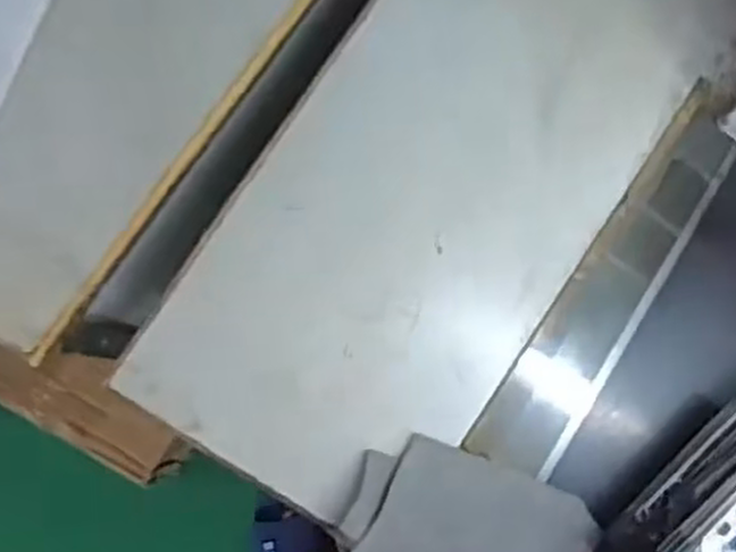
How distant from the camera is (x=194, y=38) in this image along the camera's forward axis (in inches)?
24.10

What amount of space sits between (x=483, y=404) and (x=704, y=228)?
0.640 ft

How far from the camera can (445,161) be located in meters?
0.574

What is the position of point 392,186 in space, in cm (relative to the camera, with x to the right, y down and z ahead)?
(1.8, -5.6, 57.4)

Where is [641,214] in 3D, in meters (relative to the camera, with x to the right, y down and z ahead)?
(0.186, -0.042, 0.578)

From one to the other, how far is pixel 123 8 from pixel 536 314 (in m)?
0.318

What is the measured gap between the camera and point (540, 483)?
546mm

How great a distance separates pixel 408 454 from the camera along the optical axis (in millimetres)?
543

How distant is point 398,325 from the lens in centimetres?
56.5

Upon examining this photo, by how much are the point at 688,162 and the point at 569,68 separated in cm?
10.3

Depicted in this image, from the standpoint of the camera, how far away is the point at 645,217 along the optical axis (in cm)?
57.7

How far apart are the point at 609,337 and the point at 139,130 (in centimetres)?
33.5

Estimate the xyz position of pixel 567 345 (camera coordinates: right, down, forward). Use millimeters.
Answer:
(134, 46, 567)

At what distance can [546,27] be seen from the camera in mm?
584

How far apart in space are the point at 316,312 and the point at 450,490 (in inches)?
5.57

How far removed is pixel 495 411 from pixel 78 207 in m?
0.296

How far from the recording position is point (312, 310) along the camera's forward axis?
565 mm

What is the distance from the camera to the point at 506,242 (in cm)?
57.3
